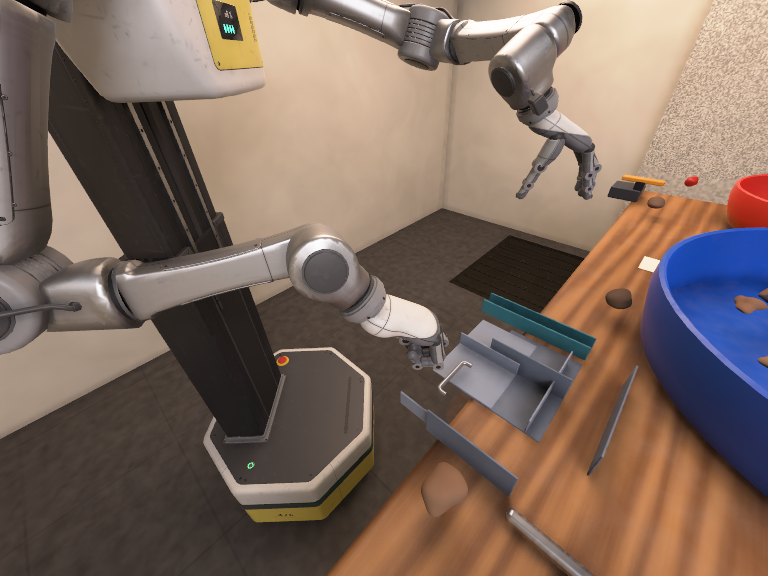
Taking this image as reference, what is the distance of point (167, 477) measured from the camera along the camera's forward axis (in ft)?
3.712

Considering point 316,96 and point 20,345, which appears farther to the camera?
point 316,96

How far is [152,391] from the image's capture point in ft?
4.708

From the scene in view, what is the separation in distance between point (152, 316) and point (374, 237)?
216.2 cm

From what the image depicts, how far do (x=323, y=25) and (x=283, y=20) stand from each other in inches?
8.95

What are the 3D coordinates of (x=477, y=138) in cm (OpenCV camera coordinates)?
(74.7, -119.4, 247.5)

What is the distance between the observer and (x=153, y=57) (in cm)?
37.8

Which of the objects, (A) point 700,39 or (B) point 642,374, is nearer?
(B) point 642,374

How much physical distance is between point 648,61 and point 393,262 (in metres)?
1.791

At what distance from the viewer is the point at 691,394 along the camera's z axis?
0.463 meters

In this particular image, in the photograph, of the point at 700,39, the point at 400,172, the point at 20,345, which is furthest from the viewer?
the point at 400,172

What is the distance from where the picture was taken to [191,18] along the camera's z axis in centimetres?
37.3

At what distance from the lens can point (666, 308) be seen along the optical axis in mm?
512

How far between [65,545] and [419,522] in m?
1.309

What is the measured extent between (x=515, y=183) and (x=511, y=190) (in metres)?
0.063

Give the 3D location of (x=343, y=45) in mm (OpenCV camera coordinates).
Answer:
(-219, -1311, 1675)

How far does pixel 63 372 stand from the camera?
1343 millimetres

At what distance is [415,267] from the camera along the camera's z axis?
2.193 metres

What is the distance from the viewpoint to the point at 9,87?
0.258 meters

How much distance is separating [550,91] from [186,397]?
5.517 feet

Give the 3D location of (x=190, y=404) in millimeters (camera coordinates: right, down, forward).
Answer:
(-857, 516, 1372)

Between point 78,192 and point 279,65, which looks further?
point 279,65

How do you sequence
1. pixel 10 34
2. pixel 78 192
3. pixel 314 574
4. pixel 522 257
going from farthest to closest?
pixel 522 257, pixel 78 192, pixel 314 574, pixel 10 34
